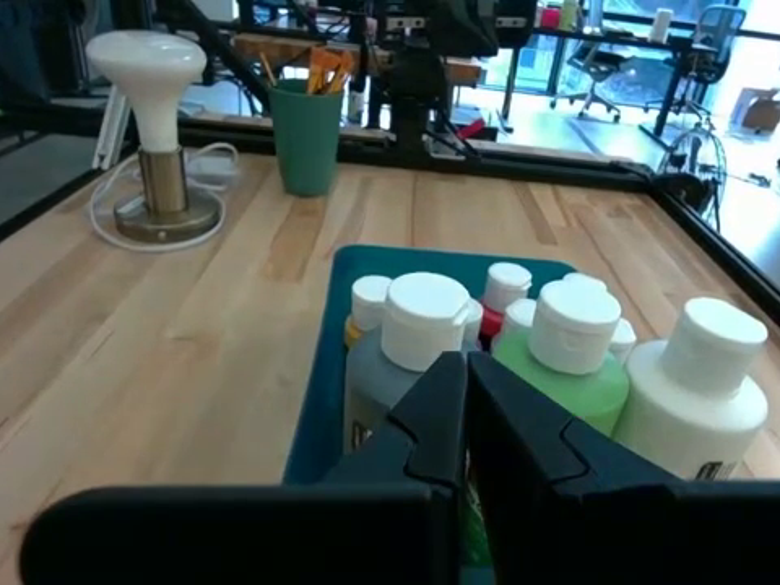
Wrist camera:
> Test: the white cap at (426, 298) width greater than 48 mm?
Nope
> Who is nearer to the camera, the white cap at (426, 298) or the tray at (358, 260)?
The white cap
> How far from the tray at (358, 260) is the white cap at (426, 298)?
Approximately 24.0 cm
